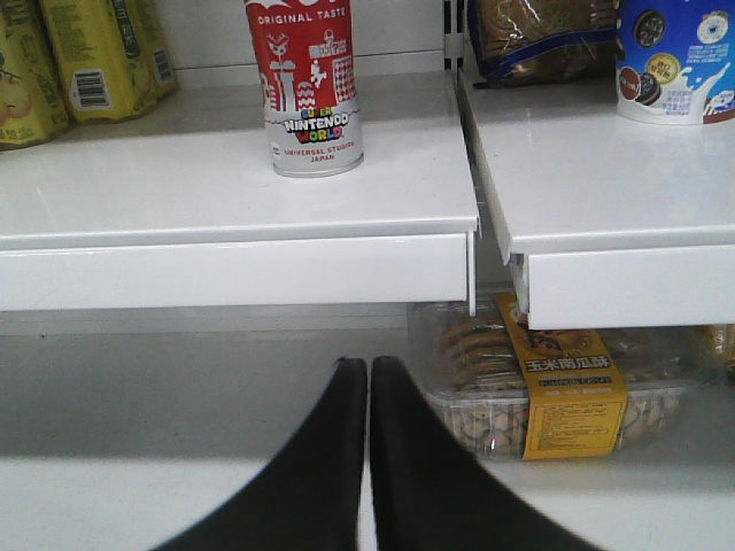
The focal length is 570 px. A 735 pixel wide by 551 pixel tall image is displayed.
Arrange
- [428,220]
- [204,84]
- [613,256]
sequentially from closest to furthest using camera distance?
[613,256]
[428,220]
[204,84]

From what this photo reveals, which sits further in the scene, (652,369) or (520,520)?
(652,369)

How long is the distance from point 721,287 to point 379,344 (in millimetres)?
482

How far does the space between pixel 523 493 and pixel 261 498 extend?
0.451 meters

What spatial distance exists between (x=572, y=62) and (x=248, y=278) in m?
0.304

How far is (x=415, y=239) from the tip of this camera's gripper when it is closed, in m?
0.128

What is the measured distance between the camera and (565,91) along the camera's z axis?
41.6 cm

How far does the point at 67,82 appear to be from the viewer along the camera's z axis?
0.444m

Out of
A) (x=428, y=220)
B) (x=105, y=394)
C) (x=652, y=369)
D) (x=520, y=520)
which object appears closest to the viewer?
(x=520, y=520)

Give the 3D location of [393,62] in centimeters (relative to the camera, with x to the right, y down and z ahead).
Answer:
(2.6, -18.6, 54.1)

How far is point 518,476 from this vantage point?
18.89 inches

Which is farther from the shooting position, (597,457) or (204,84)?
(204,84)

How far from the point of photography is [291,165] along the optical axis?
0.304 meters

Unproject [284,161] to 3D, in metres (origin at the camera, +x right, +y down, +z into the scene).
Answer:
(-0.044, -0.052, 0.305)

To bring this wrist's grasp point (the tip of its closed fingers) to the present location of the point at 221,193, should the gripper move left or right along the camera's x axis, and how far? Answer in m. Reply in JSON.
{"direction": "left", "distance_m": 0.075}

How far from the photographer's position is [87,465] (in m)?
0.541

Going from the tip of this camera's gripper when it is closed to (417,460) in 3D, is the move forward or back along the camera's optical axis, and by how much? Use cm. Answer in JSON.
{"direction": "back", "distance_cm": 4.2}

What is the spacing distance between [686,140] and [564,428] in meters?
0.252

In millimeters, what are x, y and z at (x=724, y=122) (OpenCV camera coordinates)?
(197, -75, 316)

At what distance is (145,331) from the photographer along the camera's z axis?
2.403 feet

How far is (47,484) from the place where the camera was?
52.3 centimetres

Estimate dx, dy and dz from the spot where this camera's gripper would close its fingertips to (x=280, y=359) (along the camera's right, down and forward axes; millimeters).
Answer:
(-99, 88, 539)

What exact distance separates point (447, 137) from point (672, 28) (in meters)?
0.129

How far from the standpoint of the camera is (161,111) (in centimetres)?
48.3

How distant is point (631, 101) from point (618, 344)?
229 mm

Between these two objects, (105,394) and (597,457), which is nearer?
(597,457)

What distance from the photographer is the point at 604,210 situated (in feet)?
0.761
